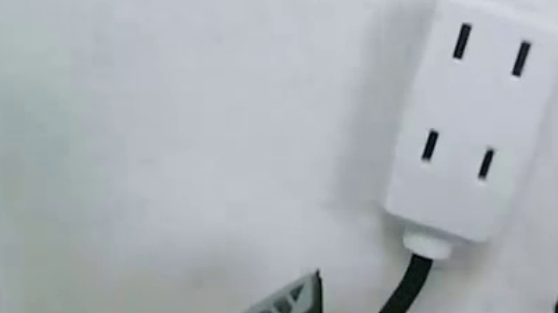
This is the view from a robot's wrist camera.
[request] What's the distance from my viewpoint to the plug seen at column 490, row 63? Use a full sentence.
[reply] Relative to the camera, the plug seen at column 490, row 63 sits at a depth of 12.8 centimeters.
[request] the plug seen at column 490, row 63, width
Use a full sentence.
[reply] A gripper closing on the plug seen at column 490, row 63 needs an opening of about 2.8 centimeters.
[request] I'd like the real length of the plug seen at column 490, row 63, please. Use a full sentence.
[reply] The true length of the plug seen at column 490, row 63, not its pixel size, is 5.5 centimeters.
